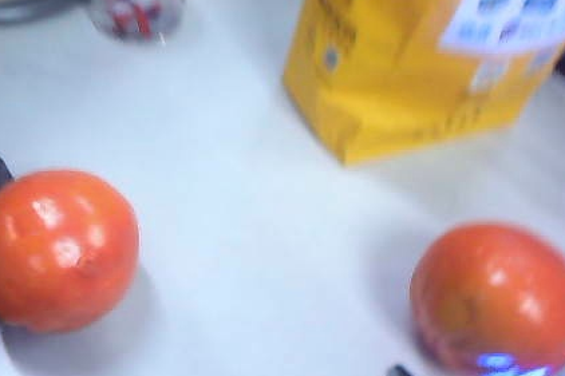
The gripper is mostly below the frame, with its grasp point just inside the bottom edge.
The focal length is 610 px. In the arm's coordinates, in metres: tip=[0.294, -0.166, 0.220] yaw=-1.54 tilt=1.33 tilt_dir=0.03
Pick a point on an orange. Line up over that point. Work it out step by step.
Orange: at (500, 301)
Going straight down, the gripper lands: below the picture
Offset right in the picture ≈ 0.139 m
Offset up in the picture ≈ 0.104 m
Picture right, in the arm's axes = (cos(yaw), sin(yaw)) = (cos(-1.54), sin(-1.54)) = (0.031, -1.000)
Picture up, in the arm's axes = (-sin(yaw), cos(yaw)) = (1.000, 0.031)
Move = offset right * picture right + offset up * picture up = 0.139 * (0.031, -1.000) + 0.104 * (1.000, 0.031) = (0.108, -0.136) m
Goal = tip + move = (0.294, -0.166) + (0.108, -0.136) = (0.402, -0.302) m
Length of the move = sqrt(0.108^2 + (-0.136)^2) = 0.174 m
Already lined up (within 0.02 m)? 0.174 >= 0.02, so no
